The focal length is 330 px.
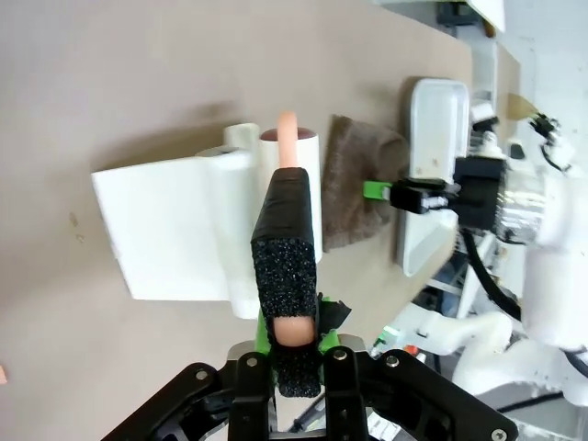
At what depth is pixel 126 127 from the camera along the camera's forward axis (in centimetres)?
19.7

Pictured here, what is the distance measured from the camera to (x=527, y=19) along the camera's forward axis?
2405 millimetres

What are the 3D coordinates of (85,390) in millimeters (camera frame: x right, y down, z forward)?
(-178, 127, 216)

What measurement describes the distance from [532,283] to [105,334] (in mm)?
419

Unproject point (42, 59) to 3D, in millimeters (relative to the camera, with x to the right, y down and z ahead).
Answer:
(-157, -109, 136)

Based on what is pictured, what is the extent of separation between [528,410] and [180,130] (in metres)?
3.987

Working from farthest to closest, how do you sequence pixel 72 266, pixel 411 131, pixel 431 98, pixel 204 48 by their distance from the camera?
pixel 431 98
pixel 411 131
pixel 204 48
pixel 72 266

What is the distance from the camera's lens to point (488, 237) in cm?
211.1

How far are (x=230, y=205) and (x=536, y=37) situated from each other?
404.2 centimetres

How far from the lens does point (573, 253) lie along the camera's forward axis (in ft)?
0.854

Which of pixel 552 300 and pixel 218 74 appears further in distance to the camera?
pixel 552 300

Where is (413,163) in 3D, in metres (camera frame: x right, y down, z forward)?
(0.182, -0.120, 0.502)

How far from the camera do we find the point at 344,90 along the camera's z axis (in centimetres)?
35.6

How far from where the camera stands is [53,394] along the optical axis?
192 mm

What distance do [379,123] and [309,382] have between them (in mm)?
392

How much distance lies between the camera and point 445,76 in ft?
1.890

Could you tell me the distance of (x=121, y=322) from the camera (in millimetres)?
233

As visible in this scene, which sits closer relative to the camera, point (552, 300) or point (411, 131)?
point (552, 300)

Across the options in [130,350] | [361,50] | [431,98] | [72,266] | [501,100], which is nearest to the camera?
[72,266]

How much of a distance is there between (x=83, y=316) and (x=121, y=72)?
0.176 metres

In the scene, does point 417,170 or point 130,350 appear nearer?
point 130,350

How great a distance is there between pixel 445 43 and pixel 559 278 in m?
0.508

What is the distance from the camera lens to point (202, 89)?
231mm
